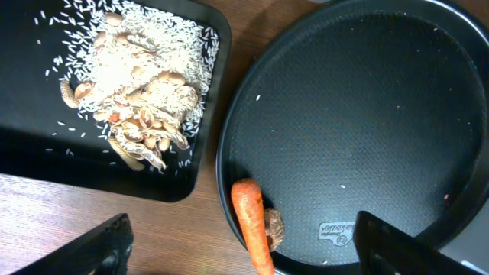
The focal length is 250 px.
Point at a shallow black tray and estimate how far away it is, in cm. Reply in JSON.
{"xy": [33, 107], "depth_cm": 24.5}
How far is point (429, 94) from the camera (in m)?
0.294
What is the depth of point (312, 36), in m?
0.258
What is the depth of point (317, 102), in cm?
27.9
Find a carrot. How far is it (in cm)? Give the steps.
Location: (245, 191)
Endpoints: (241, 229), (264, 225)
Apparent size = √((264 - 241)² + (229 - 225)²) = 23 px
True size ≈ 2.6 cm
Depth = focal length × true size / apparent size = 250 × 2.6 / 23 = 28.3 cm
